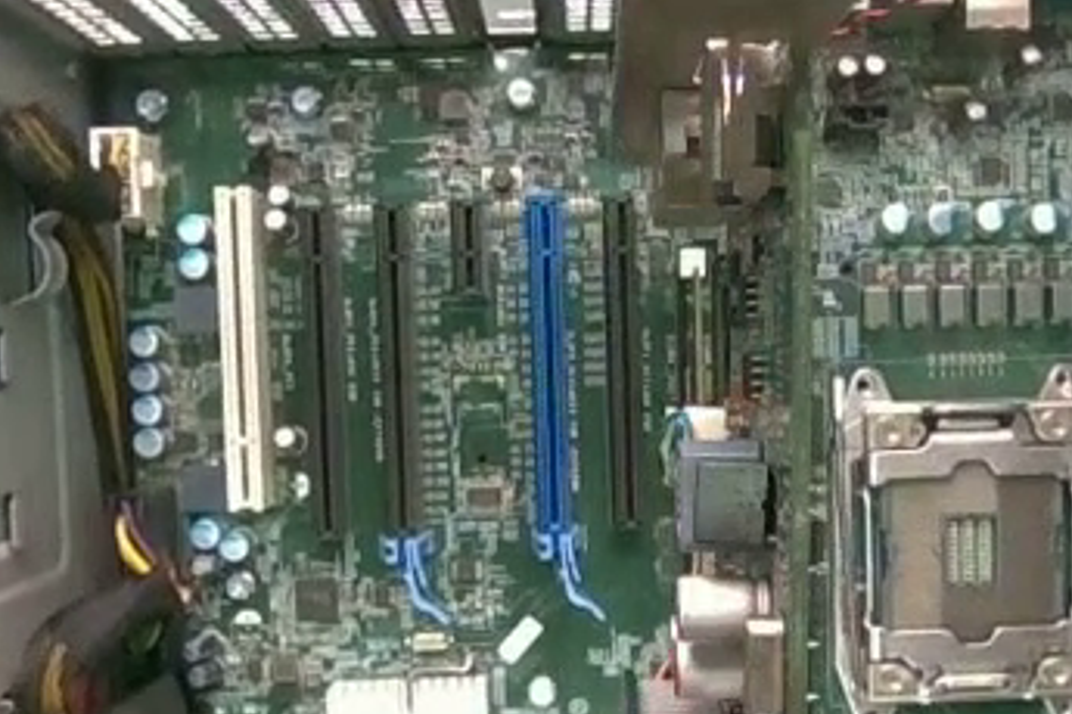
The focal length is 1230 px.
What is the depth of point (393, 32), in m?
0.315
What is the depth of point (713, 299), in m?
0.330
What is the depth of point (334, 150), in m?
0.332
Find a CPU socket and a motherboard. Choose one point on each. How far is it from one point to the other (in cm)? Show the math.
CPU socket: at (967, 504), depth ≈ 33.8 cm
Motherboard: at (843, 460), depth ≈ 33.7 cm
Difference in the image plane ≈ 3.7 cm
Depth difference = 33.8 − 33.7 = 0.1 cm
Total distance = √(difference in the image plane² + depth difference²) = √(3.7² + 0.1²) = 3.7 cm
